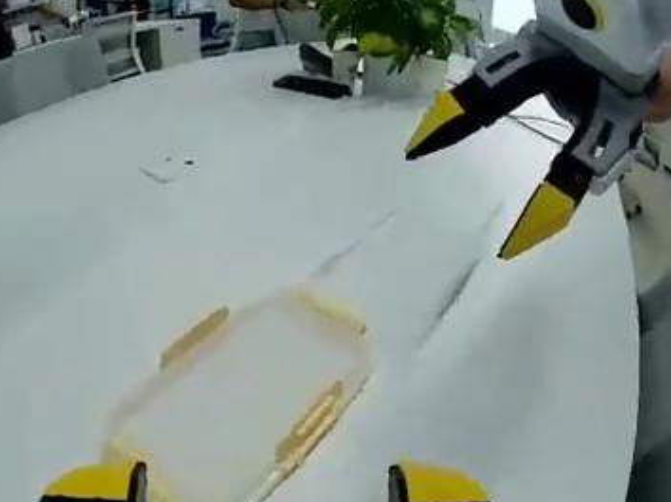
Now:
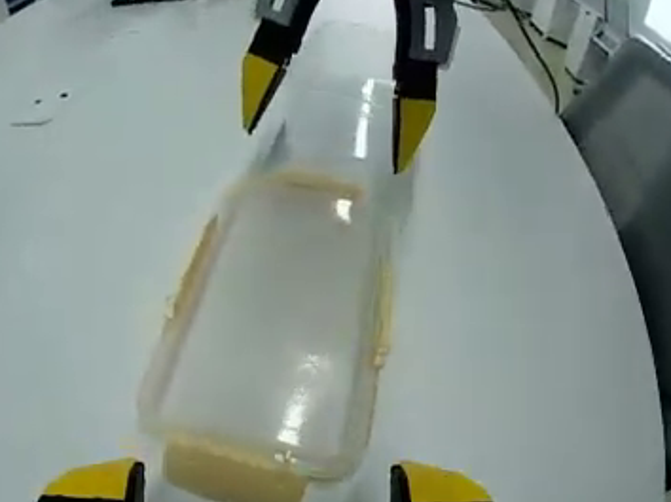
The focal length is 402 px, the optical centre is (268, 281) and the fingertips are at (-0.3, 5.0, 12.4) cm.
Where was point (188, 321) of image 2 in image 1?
[172, 378]
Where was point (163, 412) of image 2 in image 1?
[115, 441]
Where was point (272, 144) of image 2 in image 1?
[323, 264]
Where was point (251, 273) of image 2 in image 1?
[238, 363]
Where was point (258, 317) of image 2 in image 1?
[223, 396]
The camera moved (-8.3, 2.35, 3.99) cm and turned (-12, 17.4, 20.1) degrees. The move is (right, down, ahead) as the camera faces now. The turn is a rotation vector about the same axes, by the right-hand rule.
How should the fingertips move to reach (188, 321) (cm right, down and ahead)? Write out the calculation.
Same point in image 1: (172, 378)
Lens distortion: small
Corrected for the turn = (172, 378) rotated by (12, -17.4, -20.1) degrees = (67, 350)
Disparity in x = 67 - 188 = -121 px
Pixels from centre = 67 - 268 = -201 px
Depth = (focal length × move right - pixels from centre × move ahead) / disparity = (402 × (-8.3) - (-201) × 3.99) / (-121) = (-3336.6 - (-801.99)) / (-121) = -2534.61 / (-121) = 20.9 cm
Right of the camera = (x - centre x) × depth / focal length = (188 - 268) × 20.9 / 402 = -4.2 cm
Down from the camera = (y - centre y) × depth / focal length = (321 - 281) × 20.9 / 402 = 2.1 cm
Offset = (right, down, depth) - fingertips = (-4.2, 2.1, 20.9) - (-0.3, 5.0, 12.4) = (-3.9, -2.9, 8.5) cm
If I closed now, would that point be between the fingertips? no
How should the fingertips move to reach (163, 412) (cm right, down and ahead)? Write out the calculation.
Same point in image 1: (115, 441)
Lens distortion: significant, but it mostly cancels in the depth
Corrected for the turn = (115, 441) rotated by (12, -17.4, -20.1) degrees = (34, 434)
Disparity in x = 34 - 163 = -129 px
Pixels from centre = 34 - 268 = -234 px
Depth = (focal length × move right - pixels from centre × move ahead) / disparity = (402 × (-8.3) - (-234) × 3.99) / (-129) = (-3336.6 - (-933.66)) / (-129) = -2402.94 / (-129) = 18.6 cm
Right of the camera ≈ -5.2 cm
Down from the camera ≈ 6.4 cm
Offset = (right, down, depth) - fingertips = (-5.2, 6.4, 18.6) - (-0.3, 5.0, 12.4) = (-4.9, 1.4, 6.2) cm
If I closed now, would that point be between the fingertips? no
